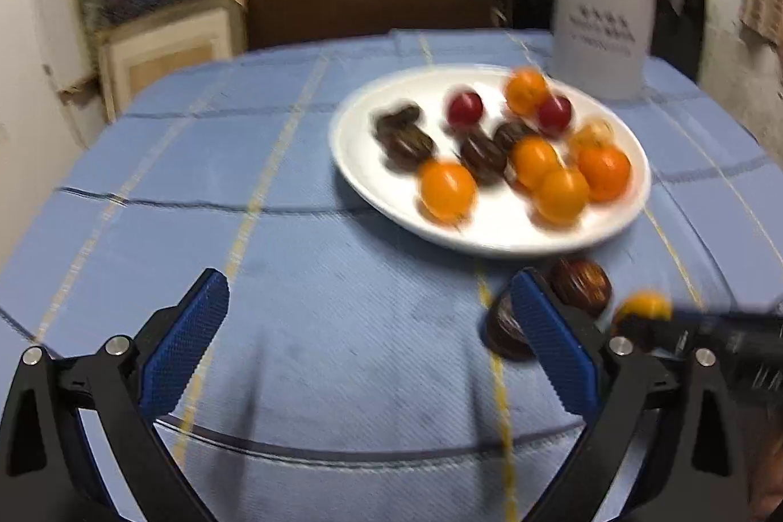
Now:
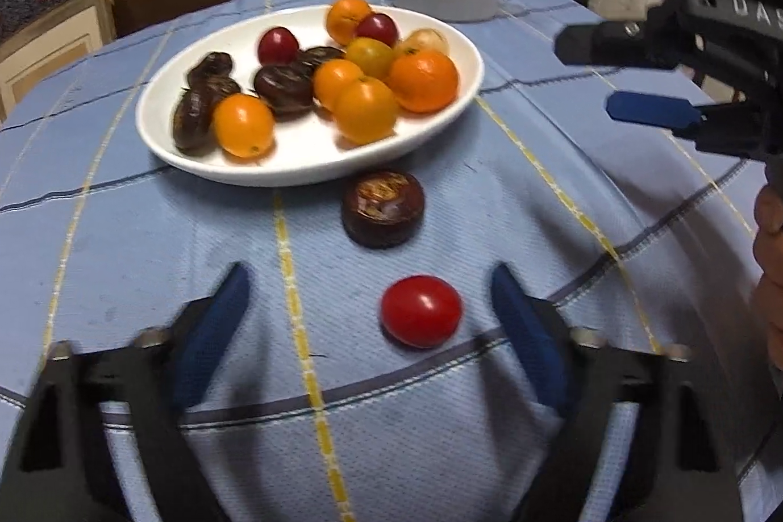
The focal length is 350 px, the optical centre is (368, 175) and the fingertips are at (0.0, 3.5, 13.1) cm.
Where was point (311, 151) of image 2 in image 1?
[514, 227]
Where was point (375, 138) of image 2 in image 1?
[570, 223]
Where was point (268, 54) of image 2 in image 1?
[458, 116]
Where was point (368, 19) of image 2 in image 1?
[550, 99]
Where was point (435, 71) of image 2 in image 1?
[617, 167]
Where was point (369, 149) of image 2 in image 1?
[571, 236]
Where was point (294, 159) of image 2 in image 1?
[499, 234]
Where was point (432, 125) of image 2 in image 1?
[623, 222]
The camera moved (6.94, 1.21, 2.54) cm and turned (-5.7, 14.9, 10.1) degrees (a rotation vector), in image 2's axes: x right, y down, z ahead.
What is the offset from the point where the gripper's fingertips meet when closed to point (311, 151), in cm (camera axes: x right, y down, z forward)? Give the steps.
Same point in image 1: (514, 227)
Lens distortion: too large to triangulate
Depth ≈ 20.6 cm
Right of the camera = (x − centre x) × depth / focal length = (311 − 368) × 20.6 / 350 = -3.4 cm
Down from the camera = (y − centre y) × depth / focal length = (151 − 175) × 20.6 / 350 = -1.4 cm
From the fingertips = (right, down, depth) − fingertips = (-3.4, -1.4, 20.6) − (0.0, 3.5, 13.1) = (-3.4, -4.9, 7.5) cm
Between the fingers? no
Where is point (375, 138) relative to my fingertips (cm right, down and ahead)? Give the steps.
Same point in image 1: (570, 223)
Lens distortion: too large to triangulate
Depth ≈ 19.1 cm
Right of the camera = (x − centre x) × depth / focal length = (375 − 368) × 19.1 / 350 = 0.4 cm
Down from the camera = (y − centre y) × depth / focal length = (138 − 175) × 19.1 / 350 = -2.0 cm
From the fingertips = (right, down, depth) − fingertips = (0.4, -2.0, 19.1) − (0.0, 3.5, 13.1) = (0.4, -5.5, 6.0) cm
Between the fingers? no
